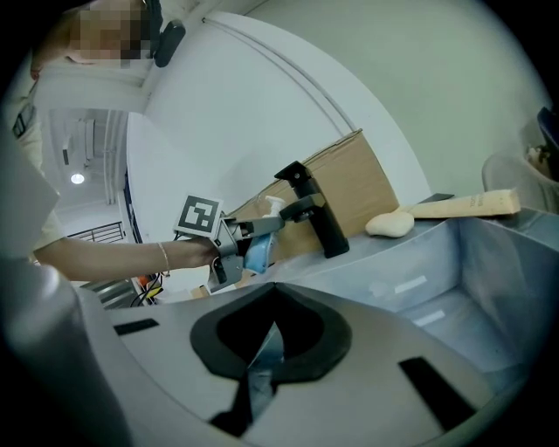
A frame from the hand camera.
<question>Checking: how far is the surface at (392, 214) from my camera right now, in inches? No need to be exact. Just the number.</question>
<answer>7</answer>
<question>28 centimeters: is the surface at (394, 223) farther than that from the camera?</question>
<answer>no</answer>
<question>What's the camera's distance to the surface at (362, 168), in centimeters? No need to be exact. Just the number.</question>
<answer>24</answer>
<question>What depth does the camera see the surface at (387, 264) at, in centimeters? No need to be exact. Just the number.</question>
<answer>15</answer>
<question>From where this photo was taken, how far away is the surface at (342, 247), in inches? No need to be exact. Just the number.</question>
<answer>9</answer>
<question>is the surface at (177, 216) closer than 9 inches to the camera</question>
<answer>yes</answer>
